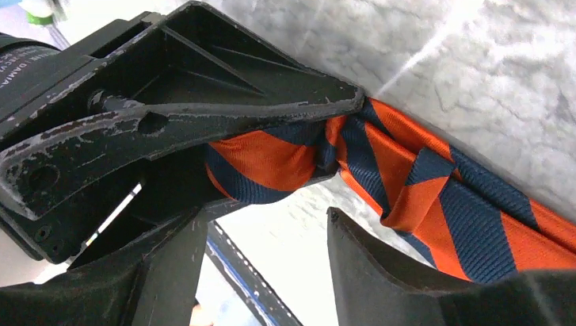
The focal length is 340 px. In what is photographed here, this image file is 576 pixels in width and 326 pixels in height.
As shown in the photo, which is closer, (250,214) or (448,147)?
(448,147)

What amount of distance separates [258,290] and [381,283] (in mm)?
349

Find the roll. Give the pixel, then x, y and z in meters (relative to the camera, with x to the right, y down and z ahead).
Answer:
(276, 160), at (-0.005, -0.001, 0.137)

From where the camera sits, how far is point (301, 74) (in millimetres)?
142

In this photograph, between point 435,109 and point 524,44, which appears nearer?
point 524,44

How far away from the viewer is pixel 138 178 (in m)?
0.15

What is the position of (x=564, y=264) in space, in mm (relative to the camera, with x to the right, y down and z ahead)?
(83, 31, 104)

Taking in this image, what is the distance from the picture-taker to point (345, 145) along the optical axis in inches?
5.99

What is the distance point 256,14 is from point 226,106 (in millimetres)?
78

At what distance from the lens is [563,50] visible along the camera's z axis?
0.09 m

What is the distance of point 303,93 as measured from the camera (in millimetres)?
133

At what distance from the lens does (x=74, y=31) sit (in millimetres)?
527

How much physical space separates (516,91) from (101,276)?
118 millimetres

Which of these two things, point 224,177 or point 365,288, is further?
point 224,177

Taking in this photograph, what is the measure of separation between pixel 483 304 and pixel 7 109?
0.416 feet

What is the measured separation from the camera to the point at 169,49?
0.14 meters

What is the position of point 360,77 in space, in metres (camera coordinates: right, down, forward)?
(0.029, -0.034, 0.140)

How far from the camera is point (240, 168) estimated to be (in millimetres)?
136
